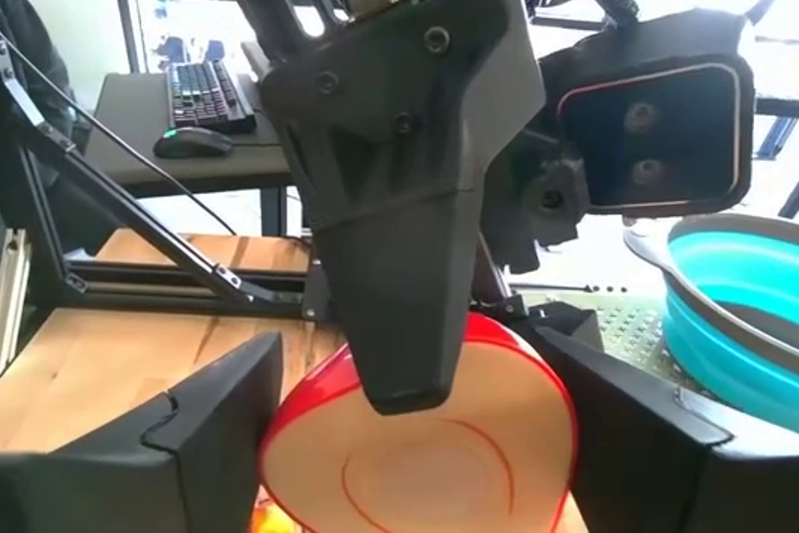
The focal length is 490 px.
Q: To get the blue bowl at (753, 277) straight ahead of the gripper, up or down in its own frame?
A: down
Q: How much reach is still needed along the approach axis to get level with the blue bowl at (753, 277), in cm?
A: 27.7 cm
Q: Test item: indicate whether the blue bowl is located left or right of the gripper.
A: right
